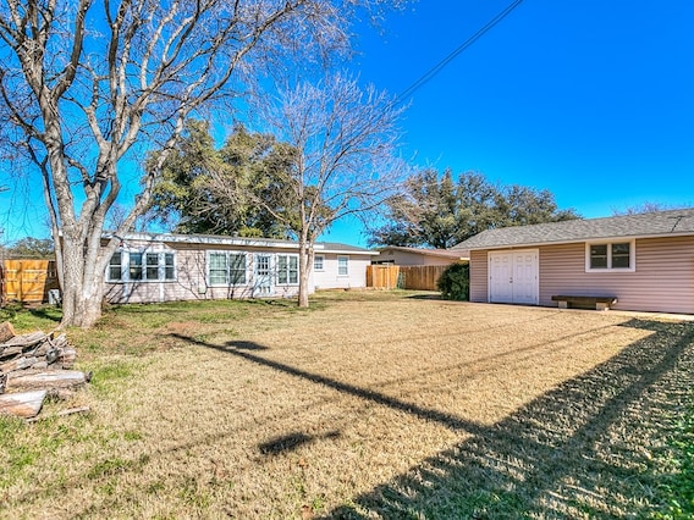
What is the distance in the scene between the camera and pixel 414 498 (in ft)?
7.21

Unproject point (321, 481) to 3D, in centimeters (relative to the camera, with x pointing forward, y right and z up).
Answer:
(236, -16, -138)

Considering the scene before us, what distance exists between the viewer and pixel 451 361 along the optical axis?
17.8 feet

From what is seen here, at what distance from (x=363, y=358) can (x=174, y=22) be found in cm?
911

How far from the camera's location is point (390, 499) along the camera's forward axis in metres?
2.18

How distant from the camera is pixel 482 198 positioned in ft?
121

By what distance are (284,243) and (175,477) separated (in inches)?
621

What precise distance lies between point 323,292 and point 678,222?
15301mm

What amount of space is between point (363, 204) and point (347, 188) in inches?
31.0

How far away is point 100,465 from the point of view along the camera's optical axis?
2.56 meters

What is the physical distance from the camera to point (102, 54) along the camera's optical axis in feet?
28.5

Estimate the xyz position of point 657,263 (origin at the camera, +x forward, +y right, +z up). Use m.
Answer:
(11.16, 9.01, -0.09)

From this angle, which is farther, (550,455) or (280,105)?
(280,105)

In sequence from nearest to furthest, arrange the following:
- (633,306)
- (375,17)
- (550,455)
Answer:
(550,455) < (375,17) < (633,306)

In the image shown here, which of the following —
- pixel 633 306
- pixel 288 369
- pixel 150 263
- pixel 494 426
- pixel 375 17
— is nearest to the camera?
pixel 494 426

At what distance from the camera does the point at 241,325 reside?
359 inches

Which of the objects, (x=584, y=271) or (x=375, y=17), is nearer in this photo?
(x=375, y=17)

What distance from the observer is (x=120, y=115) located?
8.35m

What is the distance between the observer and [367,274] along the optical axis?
25285 millimetres

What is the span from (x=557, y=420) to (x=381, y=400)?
156 centimetres

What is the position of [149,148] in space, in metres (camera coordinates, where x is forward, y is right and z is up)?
(10.50, -5.49, 3.10)

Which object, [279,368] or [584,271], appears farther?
[584,271]

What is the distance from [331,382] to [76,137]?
980 cm
